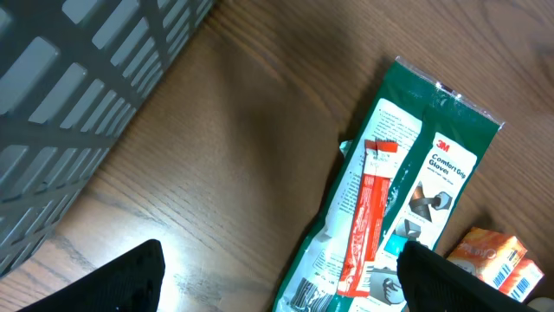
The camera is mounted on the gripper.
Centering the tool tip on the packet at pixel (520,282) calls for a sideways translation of 0.247m right.
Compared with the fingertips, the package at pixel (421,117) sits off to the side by 0.141m right.
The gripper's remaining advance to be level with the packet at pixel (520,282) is 0.129m.
